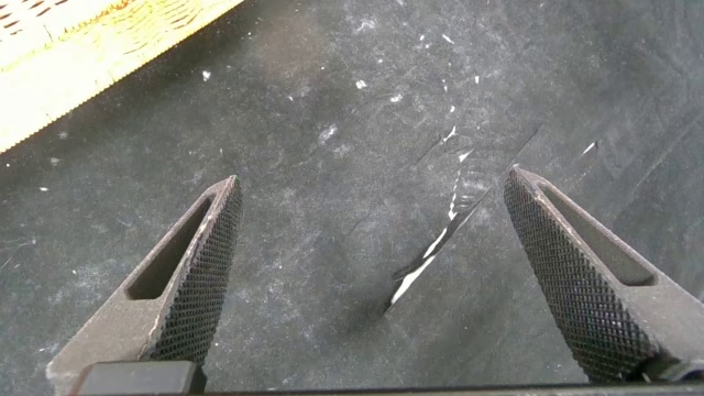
Give the depth of pixel (x=617, y=231) relative to the camera.

About 318mm.

How far does the camera sit from pixel (x=185, y=57)?

I'd estimate 232mm.

What's farther from the viewpoint: pixel (x=528, y=378) or pixel (x=147, y=311)?

Farther: pixel (x=528, y=378)

I want to know how far pixel (x=97, y=161) is from the camera.

Roughly 214mm from the viewpoint.

